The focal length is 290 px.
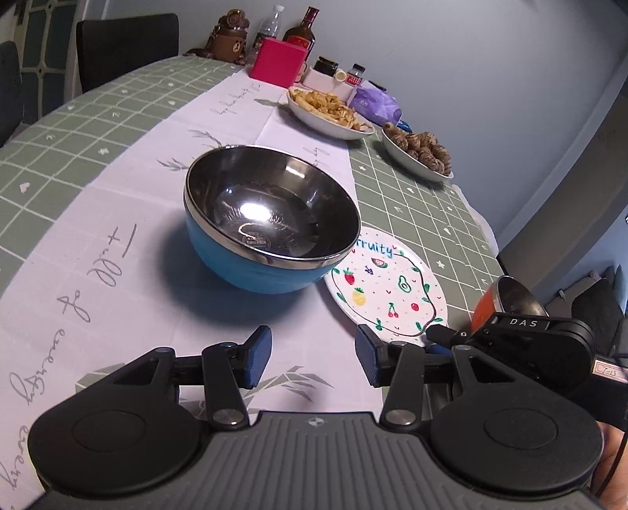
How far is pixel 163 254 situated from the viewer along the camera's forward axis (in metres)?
0.21

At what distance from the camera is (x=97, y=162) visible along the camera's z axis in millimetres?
235

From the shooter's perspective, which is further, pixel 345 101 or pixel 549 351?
pixel 345 101

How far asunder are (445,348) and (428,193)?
39.3 centimetres

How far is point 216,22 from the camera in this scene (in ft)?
2.15

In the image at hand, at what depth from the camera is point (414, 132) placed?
3.195 feet

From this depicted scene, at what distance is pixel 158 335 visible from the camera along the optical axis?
164 mm

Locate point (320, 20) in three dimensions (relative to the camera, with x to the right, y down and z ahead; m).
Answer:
(0.016, -0.766, 0.690)

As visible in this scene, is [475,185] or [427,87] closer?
[427,87]

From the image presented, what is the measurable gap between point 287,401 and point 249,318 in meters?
0.07

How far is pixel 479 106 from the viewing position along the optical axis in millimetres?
879

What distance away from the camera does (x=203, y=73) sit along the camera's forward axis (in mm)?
534

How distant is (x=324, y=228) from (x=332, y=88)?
2.427 feet

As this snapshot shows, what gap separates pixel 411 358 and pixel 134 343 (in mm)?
159

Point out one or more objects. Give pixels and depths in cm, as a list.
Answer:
- pink box (281, 63): 61.0 cm
- green checked tablecloth (415, 204): 46.6 cm
- blue bowl (271, 219): 23.0 cm
- black chair (125, 47): 40.9 cm

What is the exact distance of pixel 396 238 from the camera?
36.4 cm

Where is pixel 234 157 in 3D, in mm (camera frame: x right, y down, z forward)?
(-64, -84, 216)

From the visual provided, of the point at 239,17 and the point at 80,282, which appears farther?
the point at 239,17
